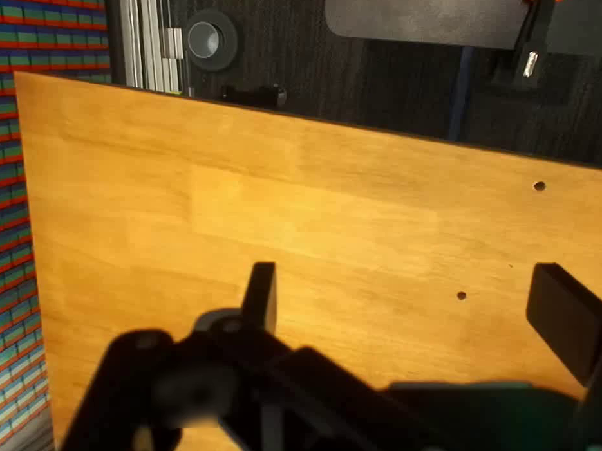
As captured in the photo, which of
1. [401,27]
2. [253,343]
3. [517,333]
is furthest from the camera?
[517,333]

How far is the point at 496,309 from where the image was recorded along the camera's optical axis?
477mm

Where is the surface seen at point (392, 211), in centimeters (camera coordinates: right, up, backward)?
(9.2, 1.4, -47.3)

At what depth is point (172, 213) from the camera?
0.547m

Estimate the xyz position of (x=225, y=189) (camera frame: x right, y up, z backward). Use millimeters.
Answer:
(-82, 39, -518)

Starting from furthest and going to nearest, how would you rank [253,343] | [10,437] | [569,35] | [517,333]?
[10,437]
[517,333]
[569,35]
[253,343]

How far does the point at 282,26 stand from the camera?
45.88 inches

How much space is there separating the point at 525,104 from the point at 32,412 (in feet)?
4.310

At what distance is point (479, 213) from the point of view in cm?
44.9

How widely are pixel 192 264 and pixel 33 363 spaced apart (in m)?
0.726

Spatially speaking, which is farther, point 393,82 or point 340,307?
point 393,82

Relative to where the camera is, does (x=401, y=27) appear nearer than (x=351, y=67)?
Yes

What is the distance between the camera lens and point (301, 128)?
1.542 feet

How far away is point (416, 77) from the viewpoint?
1.115m

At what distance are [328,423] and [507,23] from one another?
419 mm

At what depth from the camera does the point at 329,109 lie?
1.202 meters

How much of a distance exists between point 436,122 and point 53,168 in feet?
2.819

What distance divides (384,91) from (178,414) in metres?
1.125

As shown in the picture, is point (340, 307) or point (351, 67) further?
point (351, 67)

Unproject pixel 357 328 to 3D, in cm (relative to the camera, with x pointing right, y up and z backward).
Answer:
(6.3, -11.6, -53.0)

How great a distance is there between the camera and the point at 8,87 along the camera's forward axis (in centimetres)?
89.1

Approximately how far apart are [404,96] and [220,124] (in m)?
0.754

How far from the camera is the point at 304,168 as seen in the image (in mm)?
484
